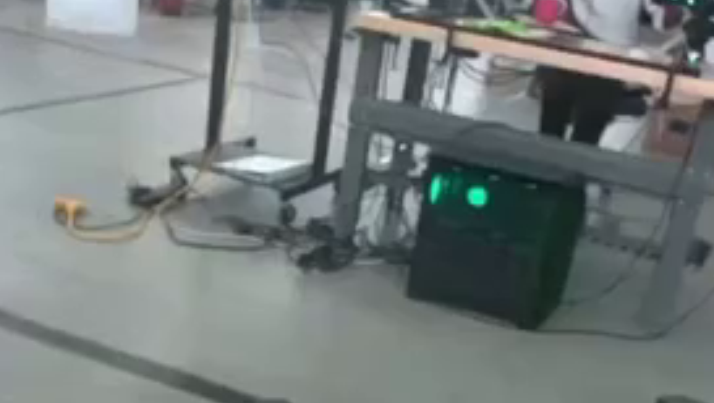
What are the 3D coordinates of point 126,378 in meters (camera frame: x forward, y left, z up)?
(2.102, 0.570, -0.441)

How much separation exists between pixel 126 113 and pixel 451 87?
2.044 meters

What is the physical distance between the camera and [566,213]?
2700 mm

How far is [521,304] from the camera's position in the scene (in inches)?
107.59

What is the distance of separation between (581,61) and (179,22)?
13.728ft

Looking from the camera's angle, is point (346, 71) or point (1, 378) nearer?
point (1, 378)

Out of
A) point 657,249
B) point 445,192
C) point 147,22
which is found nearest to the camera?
point 445,192

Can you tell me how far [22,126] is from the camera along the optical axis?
401.9 cm

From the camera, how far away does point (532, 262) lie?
2688 millimetres

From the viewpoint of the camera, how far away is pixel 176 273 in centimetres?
274.8

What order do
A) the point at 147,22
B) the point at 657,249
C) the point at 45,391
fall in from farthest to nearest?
the point at 147,22
the point at 657,249
the point at 45,391

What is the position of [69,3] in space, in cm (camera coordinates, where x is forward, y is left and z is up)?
(537.2, 174.6, 118.9)

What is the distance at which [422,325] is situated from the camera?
104.05 inches

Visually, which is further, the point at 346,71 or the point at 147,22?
the point at 147,22

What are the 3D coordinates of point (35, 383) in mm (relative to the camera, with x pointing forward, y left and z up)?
(2020, 765, -436)

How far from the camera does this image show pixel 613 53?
272.8 cm

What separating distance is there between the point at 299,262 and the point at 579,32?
4.310 feet

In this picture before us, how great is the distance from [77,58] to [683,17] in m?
3.661

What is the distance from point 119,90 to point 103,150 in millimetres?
1062

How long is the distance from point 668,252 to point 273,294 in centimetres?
133.1

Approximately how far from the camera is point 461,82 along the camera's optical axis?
3.215m

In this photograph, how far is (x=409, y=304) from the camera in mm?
2789

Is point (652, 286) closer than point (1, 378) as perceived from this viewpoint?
No
